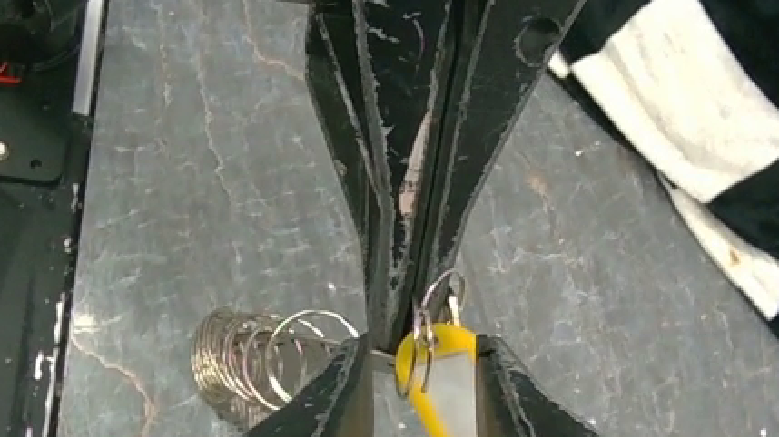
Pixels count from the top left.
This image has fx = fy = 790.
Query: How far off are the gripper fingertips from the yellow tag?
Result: About 0.032 m.
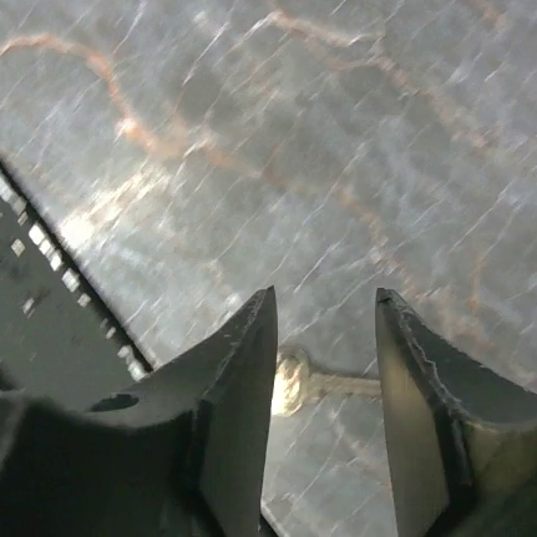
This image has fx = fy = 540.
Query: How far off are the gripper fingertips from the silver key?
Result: About 0.057 m.
